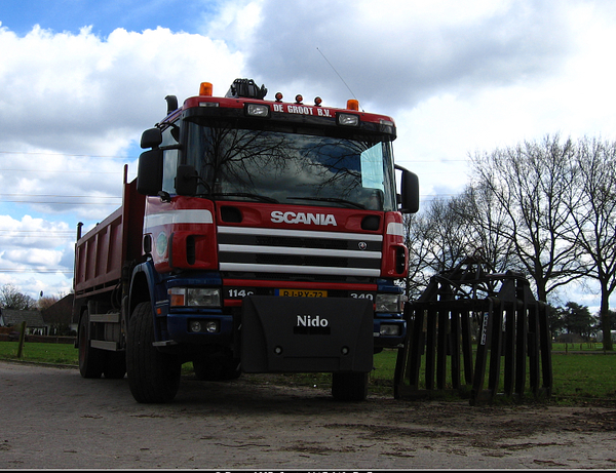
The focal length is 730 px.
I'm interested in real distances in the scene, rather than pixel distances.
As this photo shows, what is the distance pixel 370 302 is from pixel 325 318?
527 mm

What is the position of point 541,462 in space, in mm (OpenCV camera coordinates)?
(1621, 1567, 5082)

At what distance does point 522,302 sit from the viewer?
9.47 metres

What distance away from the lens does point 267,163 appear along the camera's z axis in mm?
7786

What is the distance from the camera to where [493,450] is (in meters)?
5.54

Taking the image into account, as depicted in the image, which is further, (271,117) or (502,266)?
(502,266)

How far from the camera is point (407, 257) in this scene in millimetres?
8068

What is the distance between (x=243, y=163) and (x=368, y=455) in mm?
3550

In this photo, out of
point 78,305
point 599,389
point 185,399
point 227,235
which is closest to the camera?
point 227,235

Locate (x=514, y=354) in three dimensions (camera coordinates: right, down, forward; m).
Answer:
(2.62, 1.49, 9.25)

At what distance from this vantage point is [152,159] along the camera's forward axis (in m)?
7.89

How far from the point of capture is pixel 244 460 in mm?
5030

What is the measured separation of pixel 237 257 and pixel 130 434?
204cm

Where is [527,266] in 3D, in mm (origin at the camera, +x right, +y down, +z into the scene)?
(12045, 1634, 40138)

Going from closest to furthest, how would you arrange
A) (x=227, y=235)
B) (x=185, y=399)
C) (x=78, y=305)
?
(x=227, y=235)
(x=185, y=399)
(x=78, y=305)

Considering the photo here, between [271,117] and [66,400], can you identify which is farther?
[66,400]

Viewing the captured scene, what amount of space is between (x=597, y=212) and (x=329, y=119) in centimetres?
3430

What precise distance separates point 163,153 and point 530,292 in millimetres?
5122

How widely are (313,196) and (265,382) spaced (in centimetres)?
576

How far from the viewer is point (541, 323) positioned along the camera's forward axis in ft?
32.8

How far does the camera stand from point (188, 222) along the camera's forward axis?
24.3 feet

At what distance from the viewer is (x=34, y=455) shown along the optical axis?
17.4 ft

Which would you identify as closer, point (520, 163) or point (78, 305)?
point (78, 305)
